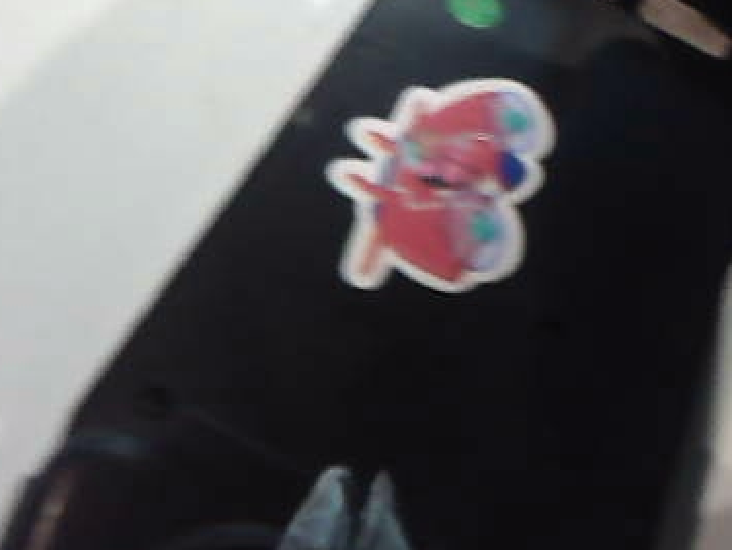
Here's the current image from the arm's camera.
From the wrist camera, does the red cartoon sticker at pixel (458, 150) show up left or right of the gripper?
Right.
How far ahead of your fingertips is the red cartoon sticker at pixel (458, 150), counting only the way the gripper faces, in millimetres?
73 millimetres.
